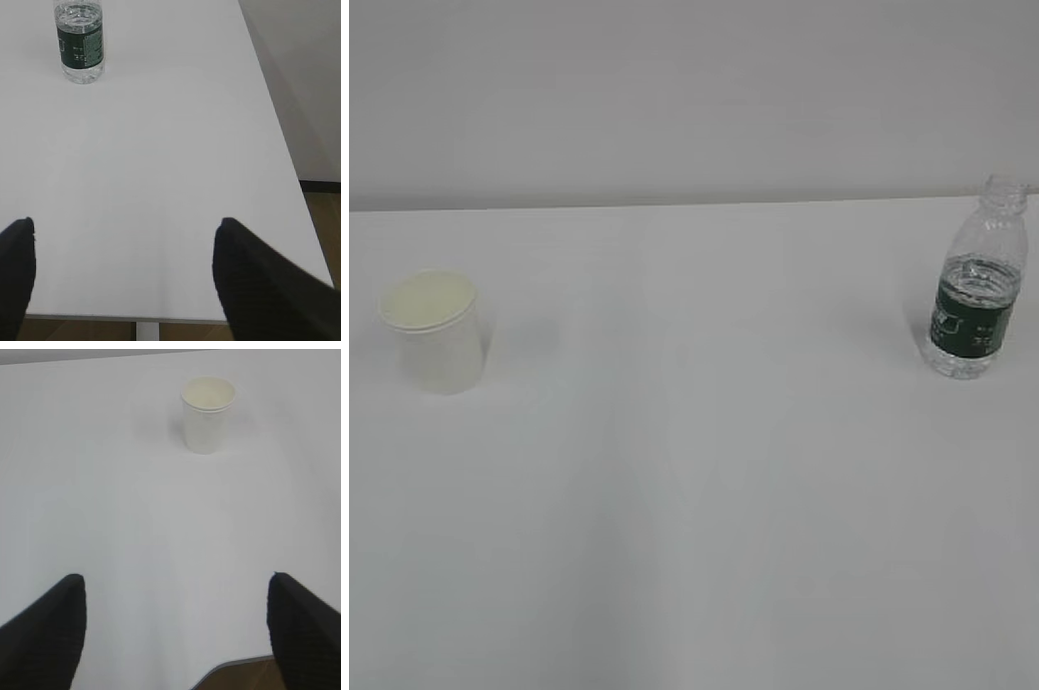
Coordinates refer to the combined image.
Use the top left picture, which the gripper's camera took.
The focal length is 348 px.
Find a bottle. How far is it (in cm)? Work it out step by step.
Pixel: (81, 39)
Edge pixels: (58, 42), (103, 40)
Apparent size = sqrt((103 - 58)^2 + (42 - 40)^2) = 45 px
Physical size: about 5.7 cm
Depth = focal length * physical size / apparent size = 348 * 5.7 / 45 = 44.1 cm
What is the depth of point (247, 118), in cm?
45.7
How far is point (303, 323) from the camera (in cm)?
6.8
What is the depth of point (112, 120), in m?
0.45
